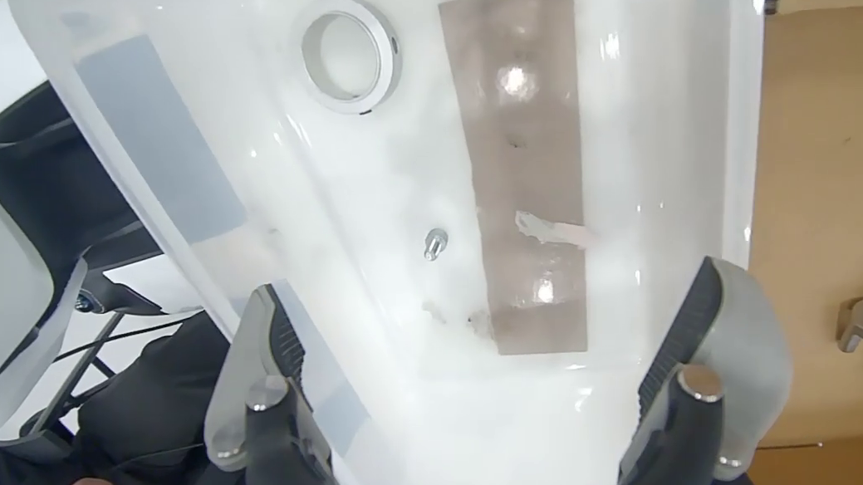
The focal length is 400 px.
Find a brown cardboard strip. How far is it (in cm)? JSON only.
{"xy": [509, 44], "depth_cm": 18.0}
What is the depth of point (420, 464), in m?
0.37
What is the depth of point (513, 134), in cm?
20.2
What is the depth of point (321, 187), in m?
0.23
